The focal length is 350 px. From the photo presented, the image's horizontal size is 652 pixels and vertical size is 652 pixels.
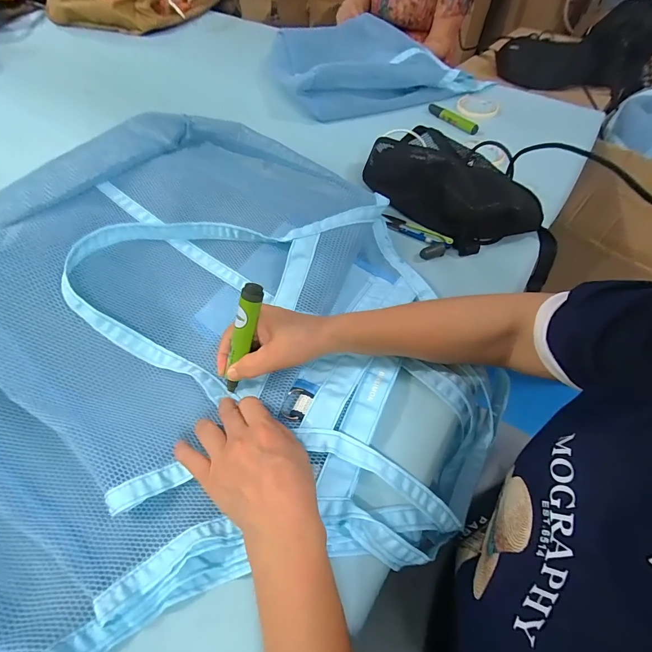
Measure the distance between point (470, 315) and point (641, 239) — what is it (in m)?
0.755

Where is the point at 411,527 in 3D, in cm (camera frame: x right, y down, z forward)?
(7.4, 17.2, 29.2)

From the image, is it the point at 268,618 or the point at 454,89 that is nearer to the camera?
the point at 268,618

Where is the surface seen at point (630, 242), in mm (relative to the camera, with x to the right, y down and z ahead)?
(712, -195, 800)

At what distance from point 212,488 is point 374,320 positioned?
0.200 meters

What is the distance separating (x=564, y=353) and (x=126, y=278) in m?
0.433

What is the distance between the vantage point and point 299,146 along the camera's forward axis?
745 millimetres

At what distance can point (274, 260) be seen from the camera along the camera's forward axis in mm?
444

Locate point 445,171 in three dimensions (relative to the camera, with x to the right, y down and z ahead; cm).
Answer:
(17.9, -22.9, 52.0)

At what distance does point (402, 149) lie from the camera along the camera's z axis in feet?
1.879

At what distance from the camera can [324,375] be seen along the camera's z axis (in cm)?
35.9

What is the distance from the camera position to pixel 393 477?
308 millimetres

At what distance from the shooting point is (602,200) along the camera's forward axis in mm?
787

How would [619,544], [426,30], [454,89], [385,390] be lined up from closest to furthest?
[619,544]
[385,390]
[454,89]
[426,30]

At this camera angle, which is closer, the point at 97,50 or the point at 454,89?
the point at 454,89

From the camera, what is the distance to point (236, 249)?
17.58 inches

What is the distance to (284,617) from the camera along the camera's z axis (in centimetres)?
21.2

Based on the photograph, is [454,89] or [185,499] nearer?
[185,499]

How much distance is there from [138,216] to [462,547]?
1.673ft

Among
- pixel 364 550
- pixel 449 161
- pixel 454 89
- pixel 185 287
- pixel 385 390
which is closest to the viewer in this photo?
pixel 364 550

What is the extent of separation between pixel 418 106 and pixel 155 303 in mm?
709

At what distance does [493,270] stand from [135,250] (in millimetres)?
457

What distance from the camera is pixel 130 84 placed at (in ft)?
2.868
